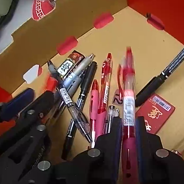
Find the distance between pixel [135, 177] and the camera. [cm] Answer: Pixel [135, 177] sits about 10 cm away.
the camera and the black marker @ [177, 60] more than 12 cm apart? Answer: Yes
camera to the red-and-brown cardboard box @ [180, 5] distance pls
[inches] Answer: 6 in or so.
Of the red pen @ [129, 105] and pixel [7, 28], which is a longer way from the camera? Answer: Pixel [7, 28].
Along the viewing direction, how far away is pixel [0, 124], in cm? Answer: 19 cm.
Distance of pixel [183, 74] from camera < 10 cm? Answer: No
